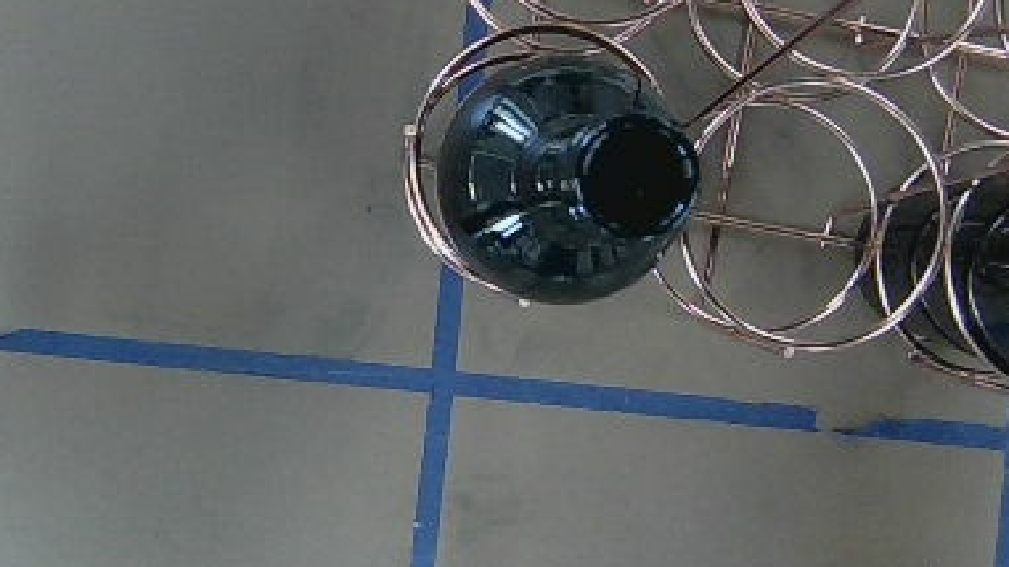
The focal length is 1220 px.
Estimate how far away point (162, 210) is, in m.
0.499
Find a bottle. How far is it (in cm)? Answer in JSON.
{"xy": [565, 160], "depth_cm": 26.2}
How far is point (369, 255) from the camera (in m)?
0.499
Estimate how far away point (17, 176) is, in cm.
49.9
